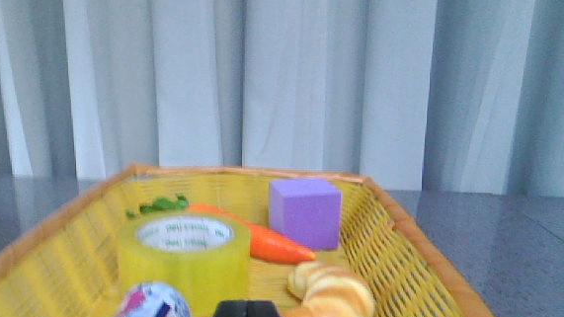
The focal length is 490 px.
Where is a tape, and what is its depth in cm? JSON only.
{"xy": [196, 253], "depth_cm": 36.5}
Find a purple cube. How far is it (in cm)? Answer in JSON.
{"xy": [305, 204], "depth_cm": 47.5}
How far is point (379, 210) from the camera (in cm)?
46.9
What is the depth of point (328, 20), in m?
0.664
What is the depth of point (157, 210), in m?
0.497
